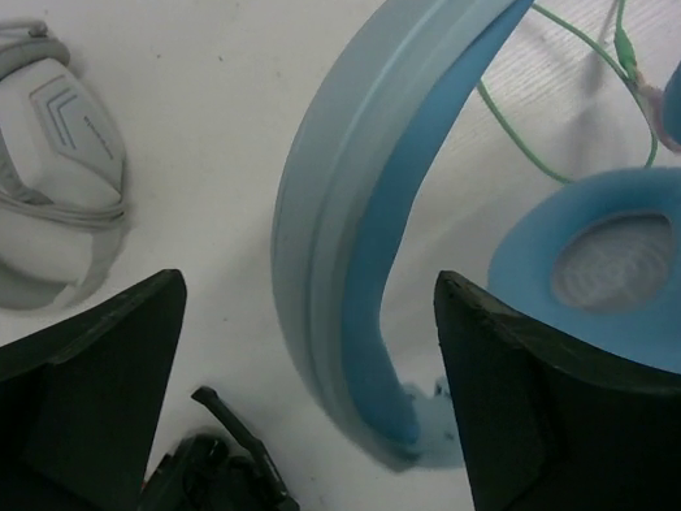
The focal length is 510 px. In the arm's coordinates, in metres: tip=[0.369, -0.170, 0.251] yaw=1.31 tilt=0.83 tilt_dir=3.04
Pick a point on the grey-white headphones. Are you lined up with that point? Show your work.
Grey-white headphones: at (38, 165)
Spot straight below the gripper: (377, 222)
Error right in the picture ≈ -0.219 m
Error up in the picture ≈ 0.045 m
Picture right, in the arm's axes = (cos(yaw), sin(yaw)) = (cos(1.31), sin(1.31)) = (0.258, 0.966)
Picture up, in the arm's axes = (-sin(yaw), cos(yaw)) = (-0.966, 0.258)
Move = error right × picture right + error up × picture up = -0.219 × (0.258, 0.966) + 0.045 × (-0.966, 0.258) = (-0.100, -0.200) m
Goal = tip + move = (0.369, -0.170) + (-0.100, -0.200) = (0.269, -0.370) m
Length of the move = √((-0.100)² + (-0.200)²) = 0.224 m
Lined up (within 0.02 m)? 0.224 ≥ 0.02, so no
